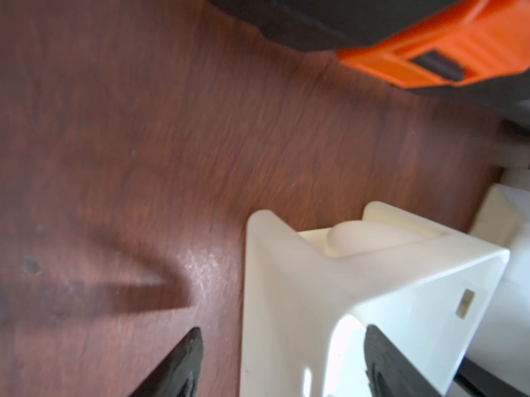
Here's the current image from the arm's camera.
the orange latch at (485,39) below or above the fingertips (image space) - Above.
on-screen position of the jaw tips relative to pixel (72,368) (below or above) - Above.
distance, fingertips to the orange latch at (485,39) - 10.6 cm.
